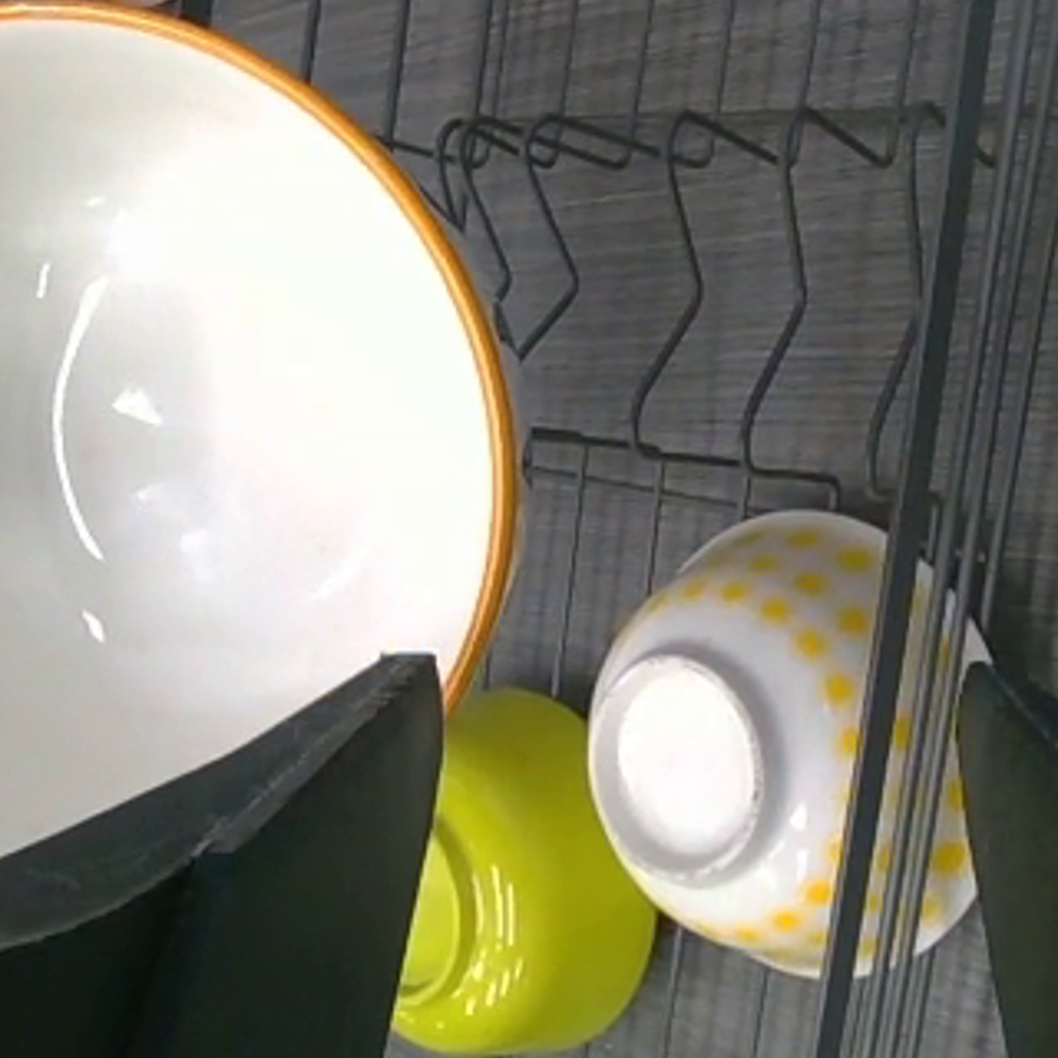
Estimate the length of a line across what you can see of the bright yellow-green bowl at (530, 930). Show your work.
True size ≈ 9.5 cm
Edges: (510, 1050), (571, 715)
Size in the image = √((571 − 510)² + (1050 − 715)²) = 341 px
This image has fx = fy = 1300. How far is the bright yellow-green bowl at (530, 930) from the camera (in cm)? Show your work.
Distance = focal length × true size ÷ size in the image = 1300 × 9.5 ÷ 341 = 36.2 cm
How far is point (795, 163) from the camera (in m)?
0.377
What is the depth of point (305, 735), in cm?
11.5
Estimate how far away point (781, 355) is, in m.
0.377
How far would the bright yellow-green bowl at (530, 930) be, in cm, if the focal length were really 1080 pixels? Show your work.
Distance = focal length × true size ÷ size in the image = 1080 × 9.5 ÷ 341 = 30.1 cm
